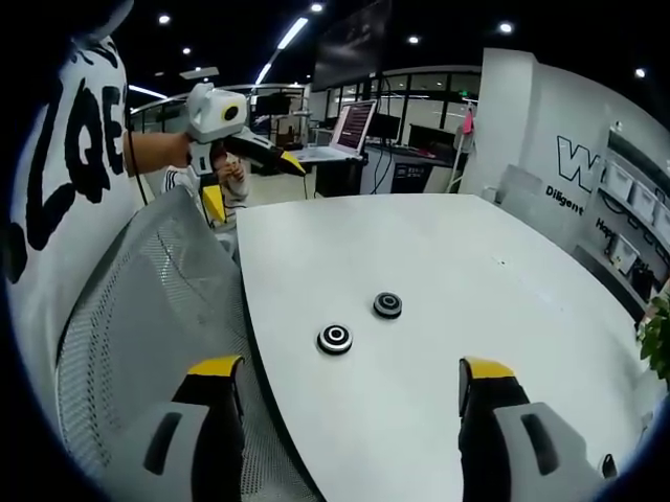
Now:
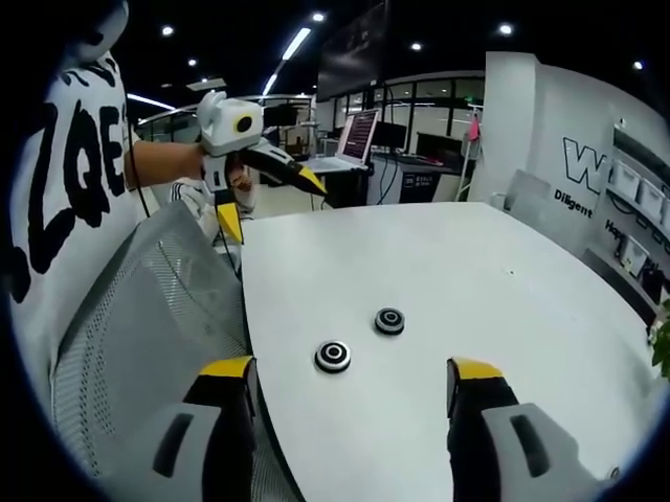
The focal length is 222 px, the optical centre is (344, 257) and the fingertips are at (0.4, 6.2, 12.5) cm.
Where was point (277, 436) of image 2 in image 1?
[283, 418]
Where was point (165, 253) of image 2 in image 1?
[164, 243]
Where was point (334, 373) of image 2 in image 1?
[337, 354]
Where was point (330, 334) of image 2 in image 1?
[330, 317]
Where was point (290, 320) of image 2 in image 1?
[290, 304]
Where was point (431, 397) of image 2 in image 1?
[431, 380]
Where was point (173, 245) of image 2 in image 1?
[172, 232]
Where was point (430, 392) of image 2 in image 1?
[429, 375]
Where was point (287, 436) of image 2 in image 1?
[293, 418]
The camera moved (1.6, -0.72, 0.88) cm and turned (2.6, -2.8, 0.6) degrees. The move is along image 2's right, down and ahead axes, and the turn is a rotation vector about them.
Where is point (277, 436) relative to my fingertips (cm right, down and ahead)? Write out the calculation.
Same point in image 1: (283, 418)
Lens distortion: too large to triangulate
Depth ≈ 16.7 cm
Right of the camera ≈ -6.9 cm
Down from the camera ≈ 18.6 cm
From the fingertips = (right, down, depth) - fingertips = (-6.9, 18.6, 16.7) - (0.4, 6.2, 12.5) = (-7.3, 12.4, 4.2) cm
Is that point where the fingertips would close? no
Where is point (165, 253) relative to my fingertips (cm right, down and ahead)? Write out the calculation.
Same point in image 1: (164, 243)
Lens distortion: too large to triangulate
Depth ≈ 20.7 cm
Right of the camera ≈ -21.8 cm
Down from the camera ≈ -0.5 cm
From the fingertips = (right, down, depth) - fingertips = (-21.8, -0.5, 20.7) - (0.4, 6.2, 12.5) = (-22.2, -6.7, 8.2) cm
Is that point where the fingertips would close? no
